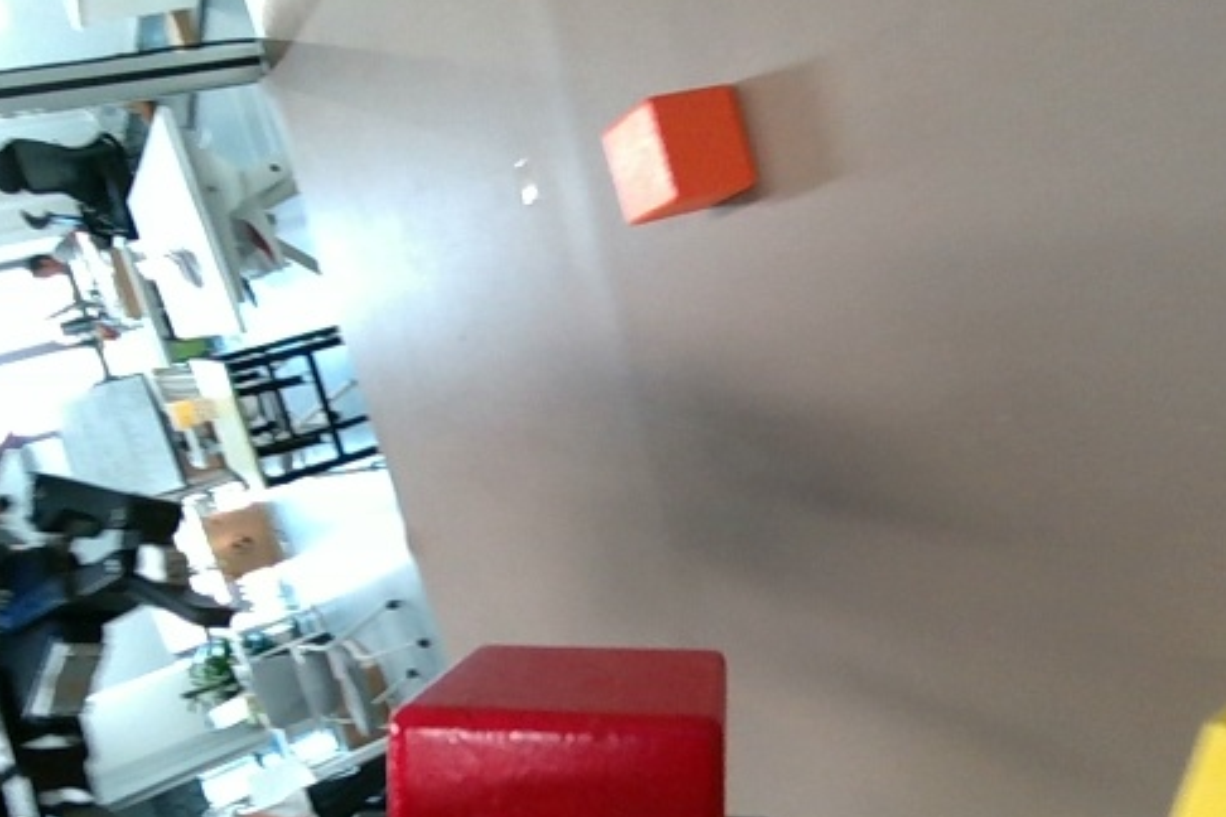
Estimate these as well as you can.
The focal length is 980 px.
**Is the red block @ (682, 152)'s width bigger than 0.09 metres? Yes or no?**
No.

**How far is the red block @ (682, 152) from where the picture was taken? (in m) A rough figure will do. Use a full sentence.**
The camera is separated from the red block @ (682, 152) by 0.45 metres.

